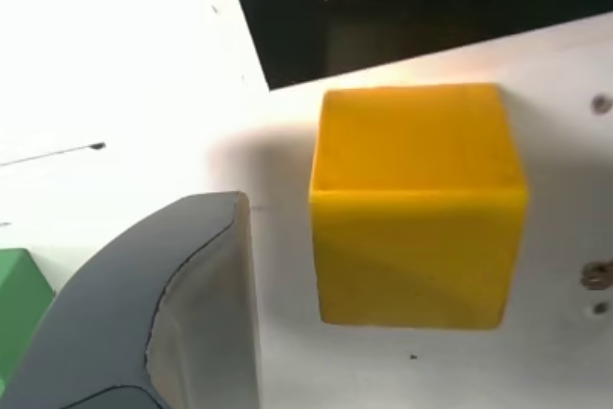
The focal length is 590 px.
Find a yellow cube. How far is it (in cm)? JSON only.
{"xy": [416, 206], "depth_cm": 10.8}
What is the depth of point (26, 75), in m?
0.153
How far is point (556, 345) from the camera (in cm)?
18.7
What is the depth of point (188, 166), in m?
0.164
